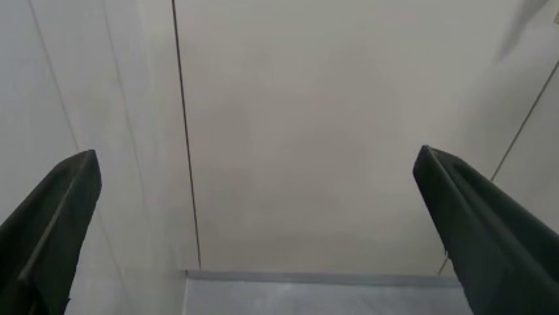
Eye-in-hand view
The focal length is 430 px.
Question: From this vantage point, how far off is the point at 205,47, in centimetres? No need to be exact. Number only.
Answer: 48

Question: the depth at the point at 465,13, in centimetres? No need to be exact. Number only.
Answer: 49

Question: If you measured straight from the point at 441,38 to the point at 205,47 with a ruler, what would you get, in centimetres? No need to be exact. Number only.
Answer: 26

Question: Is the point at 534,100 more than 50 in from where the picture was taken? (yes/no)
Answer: no

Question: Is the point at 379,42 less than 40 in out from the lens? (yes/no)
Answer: yes

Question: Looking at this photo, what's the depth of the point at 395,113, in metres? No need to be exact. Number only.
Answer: 0.56

